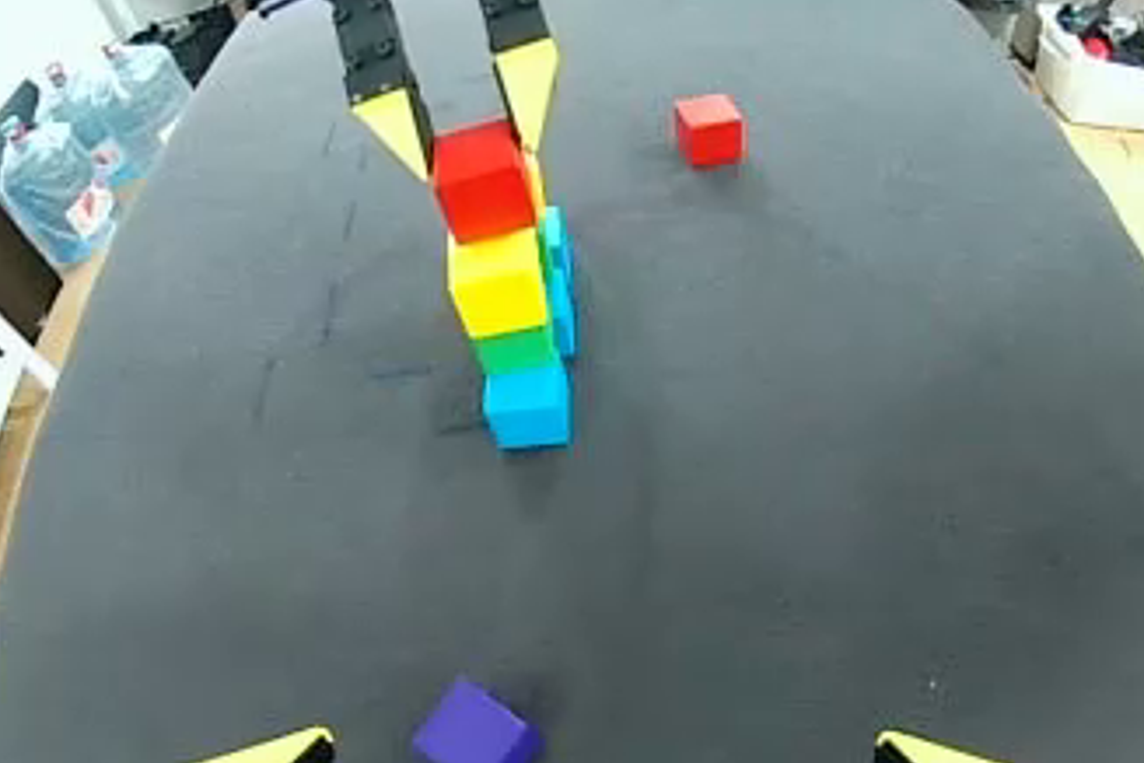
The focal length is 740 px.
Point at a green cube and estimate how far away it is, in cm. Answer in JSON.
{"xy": [523, 351], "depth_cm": 28.6}
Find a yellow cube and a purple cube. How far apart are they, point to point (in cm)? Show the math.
Yellow cube: pixel (491, 274), depth ≈ 25.0 cm
Purple cube: pixel (477, 740), depth ≈ 23.5 cm
Offset in the image plane ≈ 16.0 cm
Depth offset = 25.0 − 23.5 = 1.5 cm
Straight-line distance = √(offset in the image plane² + depth offset²) = √(16.0² + 1.5²) = 16.1 cm
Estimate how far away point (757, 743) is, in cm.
24.9
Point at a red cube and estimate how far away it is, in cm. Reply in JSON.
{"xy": [484, 194], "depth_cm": 23.7}
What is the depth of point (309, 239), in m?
0.411
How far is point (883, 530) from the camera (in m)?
0.281
